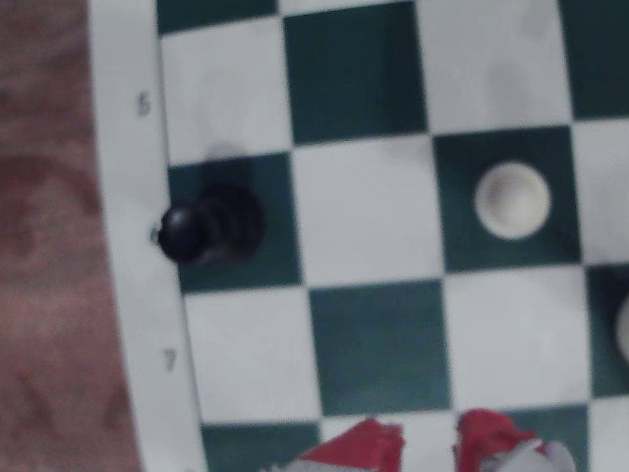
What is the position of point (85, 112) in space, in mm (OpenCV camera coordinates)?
(-69, -37, 231)

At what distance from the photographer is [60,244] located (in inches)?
9.30

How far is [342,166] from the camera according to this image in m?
0.215

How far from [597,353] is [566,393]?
0.014m

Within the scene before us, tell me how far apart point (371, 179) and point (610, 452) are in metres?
0.100

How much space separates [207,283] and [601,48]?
126mm

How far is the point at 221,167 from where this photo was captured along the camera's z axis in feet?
0.729

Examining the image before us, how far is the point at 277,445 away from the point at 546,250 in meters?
0.093

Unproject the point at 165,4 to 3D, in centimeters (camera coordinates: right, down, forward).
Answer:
(-4.4, -6.7, 22.2)

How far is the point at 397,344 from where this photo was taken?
0.707 ft

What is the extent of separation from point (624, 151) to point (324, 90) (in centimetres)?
8.1

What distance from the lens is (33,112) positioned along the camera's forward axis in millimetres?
235

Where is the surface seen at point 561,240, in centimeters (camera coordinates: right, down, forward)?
(6.4, 0.1, 20.4)

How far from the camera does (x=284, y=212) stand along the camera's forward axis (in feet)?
0.720

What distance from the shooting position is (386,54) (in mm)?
210

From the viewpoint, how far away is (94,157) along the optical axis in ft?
0.759

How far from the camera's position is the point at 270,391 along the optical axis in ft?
0.737
